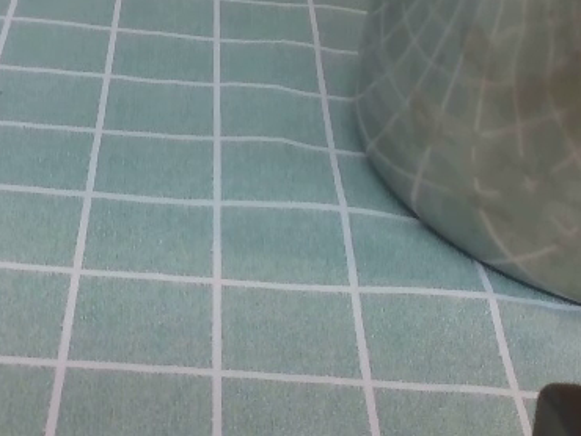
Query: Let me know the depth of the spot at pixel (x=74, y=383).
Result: 30.0 cm.
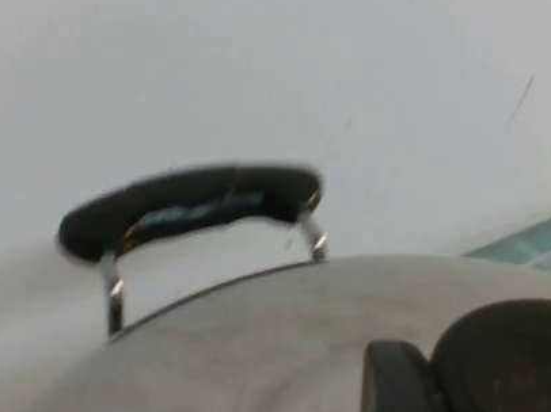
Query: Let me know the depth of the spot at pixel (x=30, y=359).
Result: 37.0 cm.
